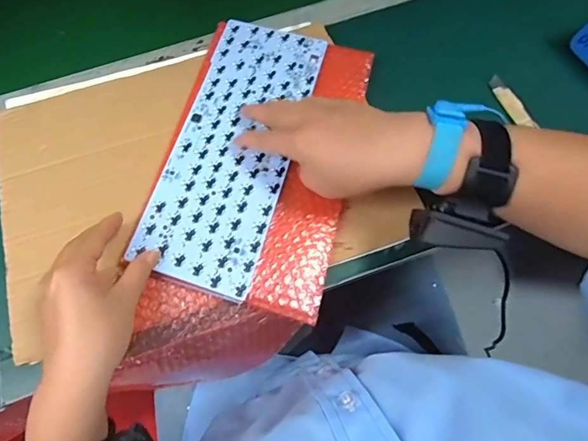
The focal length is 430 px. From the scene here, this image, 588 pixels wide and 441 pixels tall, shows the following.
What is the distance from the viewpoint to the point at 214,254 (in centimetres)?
39.8

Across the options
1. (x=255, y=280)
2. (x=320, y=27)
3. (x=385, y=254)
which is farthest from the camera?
(x=320, y=27)

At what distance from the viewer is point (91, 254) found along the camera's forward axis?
13.28 inches

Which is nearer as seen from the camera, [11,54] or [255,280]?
[255,280]

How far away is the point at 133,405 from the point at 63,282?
35.4 centimetres

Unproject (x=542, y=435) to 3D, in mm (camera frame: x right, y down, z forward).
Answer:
(121, 106, 253)

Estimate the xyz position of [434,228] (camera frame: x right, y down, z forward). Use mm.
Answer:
(109, 4, 367)

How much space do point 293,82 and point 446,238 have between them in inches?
9.00

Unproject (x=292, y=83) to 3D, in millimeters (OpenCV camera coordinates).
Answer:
(-3, -154, 470)

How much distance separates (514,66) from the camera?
558 millimetres

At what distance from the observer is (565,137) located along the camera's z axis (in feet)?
1.15

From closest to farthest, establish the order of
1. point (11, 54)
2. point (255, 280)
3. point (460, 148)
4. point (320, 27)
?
point (460, 148), point (255, 280), point (320, 27), point (11, 54)

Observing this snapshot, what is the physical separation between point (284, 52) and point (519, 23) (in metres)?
0.29

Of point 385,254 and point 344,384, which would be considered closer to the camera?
point 344,384

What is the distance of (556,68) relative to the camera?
21.70 inches

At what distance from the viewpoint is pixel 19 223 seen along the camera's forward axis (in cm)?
40.7

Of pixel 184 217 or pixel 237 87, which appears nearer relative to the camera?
pixel 184 217

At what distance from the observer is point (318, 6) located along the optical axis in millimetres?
535

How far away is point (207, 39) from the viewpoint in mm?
510

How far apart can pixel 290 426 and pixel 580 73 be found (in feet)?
1.71

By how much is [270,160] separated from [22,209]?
26.5cm

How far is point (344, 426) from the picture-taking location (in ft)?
0.90
